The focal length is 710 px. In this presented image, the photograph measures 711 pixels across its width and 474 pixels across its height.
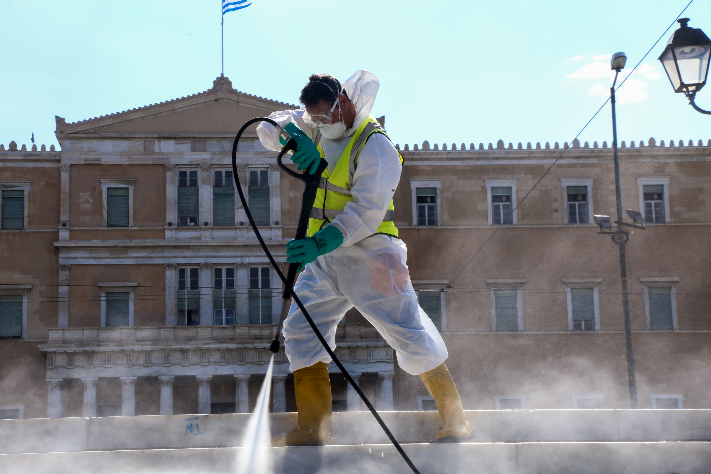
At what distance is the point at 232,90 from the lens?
22.5 m

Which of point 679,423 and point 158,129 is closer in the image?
point 679,423

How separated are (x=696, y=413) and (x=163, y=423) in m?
3.17

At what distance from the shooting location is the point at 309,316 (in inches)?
142

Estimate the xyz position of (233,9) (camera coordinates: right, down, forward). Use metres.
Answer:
(-4.03, -7.53, 23.59)

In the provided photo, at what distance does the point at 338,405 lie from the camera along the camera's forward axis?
21.6m

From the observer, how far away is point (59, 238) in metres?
21.9

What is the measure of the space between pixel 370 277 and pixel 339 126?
0.83m

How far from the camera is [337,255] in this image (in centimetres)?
380

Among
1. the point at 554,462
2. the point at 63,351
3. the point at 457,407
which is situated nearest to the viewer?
the point at 554,462

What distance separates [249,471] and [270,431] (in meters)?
1.12

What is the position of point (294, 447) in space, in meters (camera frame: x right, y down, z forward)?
(-0.28, 0.96, 3.24)

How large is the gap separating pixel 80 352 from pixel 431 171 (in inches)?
472

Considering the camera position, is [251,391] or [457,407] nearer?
[457,407]

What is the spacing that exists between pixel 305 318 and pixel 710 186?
22702 millimetres

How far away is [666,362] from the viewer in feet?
73.2

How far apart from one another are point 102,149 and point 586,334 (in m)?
16.2

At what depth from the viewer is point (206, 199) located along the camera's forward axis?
22.4 meters

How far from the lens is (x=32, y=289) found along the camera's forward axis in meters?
21.8

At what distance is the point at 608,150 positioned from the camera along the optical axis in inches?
904

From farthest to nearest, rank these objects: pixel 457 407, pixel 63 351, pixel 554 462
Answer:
pixel 63 351 > pixel 457 407 > pixel 554 462

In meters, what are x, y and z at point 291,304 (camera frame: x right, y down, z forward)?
(-0.60, 0.63, 6.71)

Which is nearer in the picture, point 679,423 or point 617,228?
point 679,423
